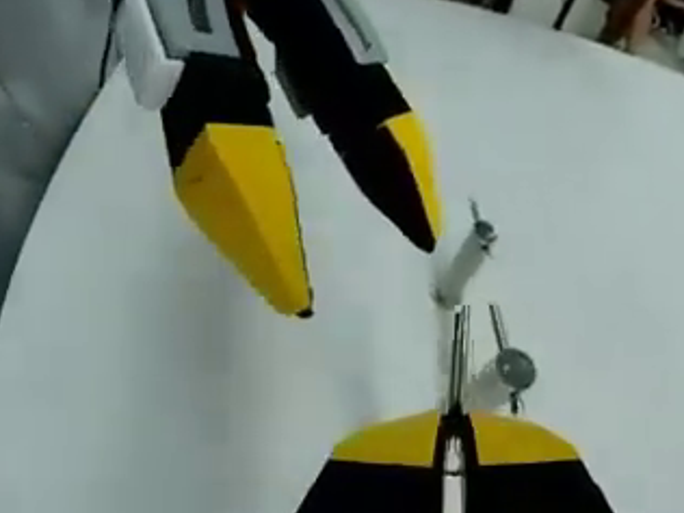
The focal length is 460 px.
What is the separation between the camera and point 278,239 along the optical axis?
0.105 meters

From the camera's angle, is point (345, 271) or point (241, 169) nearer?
point (241, 169)

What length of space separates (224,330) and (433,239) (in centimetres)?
13.3

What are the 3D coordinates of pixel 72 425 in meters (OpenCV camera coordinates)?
(-0.138, 0.086, 0.190)

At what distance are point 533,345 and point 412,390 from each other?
82 mm

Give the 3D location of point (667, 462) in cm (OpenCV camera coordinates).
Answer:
(19.1, 13.6, 21.1)

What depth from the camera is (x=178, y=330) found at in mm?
230

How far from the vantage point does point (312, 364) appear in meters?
0.231

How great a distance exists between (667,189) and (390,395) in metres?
0.353

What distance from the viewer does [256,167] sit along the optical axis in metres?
0.104

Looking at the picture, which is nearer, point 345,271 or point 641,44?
point 345,271

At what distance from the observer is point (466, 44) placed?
0.451 m

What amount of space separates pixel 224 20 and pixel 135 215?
18.7 centimetres

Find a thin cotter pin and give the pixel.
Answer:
(457, 353)

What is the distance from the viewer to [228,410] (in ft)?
0.694

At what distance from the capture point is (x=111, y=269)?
0.794ft

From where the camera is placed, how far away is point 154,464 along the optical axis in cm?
18.9

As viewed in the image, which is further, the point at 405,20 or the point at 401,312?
the point at 405,20
